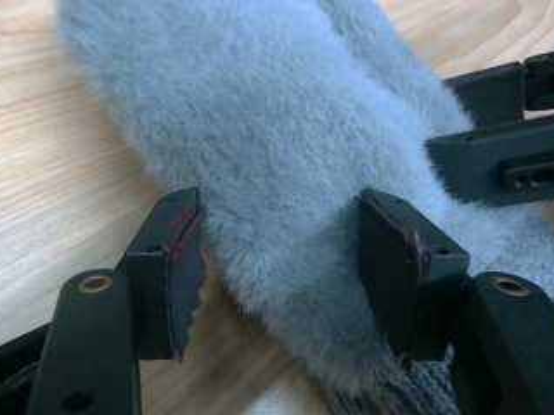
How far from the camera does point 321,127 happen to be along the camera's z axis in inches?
4.09

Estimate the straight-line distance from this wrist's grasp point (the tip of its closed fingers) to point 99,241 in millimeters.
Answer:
59

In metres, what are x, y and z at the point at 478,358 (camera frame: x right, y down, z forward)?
(0.034, 0.025, 0.066)

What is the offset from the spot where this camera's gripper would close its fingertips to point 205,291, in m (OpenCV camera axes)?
(-0.024, 0.021, 0.010)

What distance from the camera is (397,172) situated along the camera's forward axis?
0.107 meters

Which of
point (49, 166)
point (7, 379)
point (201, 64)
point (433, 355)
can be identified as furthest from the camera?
point (49, 166)

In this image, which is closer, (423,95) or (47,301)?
(47,301)

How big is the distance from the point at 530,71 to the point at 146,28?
0.138m

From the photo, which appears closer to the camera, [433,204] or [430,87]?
[433,204]

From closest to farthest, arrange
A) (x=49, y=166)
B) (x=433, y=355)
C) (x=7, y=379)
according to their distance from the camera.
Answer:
(x=7, y=379), (x=433, y=355), (x=49, y=166)

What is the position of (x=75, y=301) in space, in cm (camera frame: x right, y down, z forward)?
(-3.4, 1.6, 5.9)

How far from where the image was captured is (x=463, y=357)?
0.232ft

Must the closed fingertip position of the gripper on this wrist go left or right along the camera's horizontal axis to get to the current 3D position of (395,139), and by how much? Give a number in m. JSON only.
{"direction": "right", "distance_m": 0.033}

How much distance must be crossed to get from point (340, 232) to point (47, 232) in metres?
0.092

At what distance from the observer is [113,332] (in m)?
0.054

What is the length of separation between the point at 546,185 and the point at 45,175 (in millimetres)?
160

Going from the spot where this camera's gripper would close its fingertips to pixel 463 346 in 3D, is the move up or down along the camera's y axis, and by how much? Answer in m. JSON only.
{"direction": "down", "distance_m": 0.019}

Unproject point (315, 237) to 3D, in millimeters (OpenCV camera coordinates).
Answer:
(10, 8, 97)

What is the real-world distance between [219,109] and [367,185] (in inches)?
1.77

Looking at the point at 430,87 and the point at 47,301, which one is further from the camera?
the point at 430,87

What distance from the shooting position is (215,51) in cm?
10.3

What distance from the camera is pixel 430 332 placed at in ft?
0.244

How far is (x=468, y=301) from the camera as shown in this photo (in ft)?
0.226

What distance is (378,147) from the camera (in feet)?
0.351

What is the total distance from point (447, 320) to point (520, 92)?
114 mm

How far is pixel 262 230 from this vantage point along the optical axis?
94mm

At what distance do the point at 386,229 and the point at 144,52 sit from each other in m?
0.079
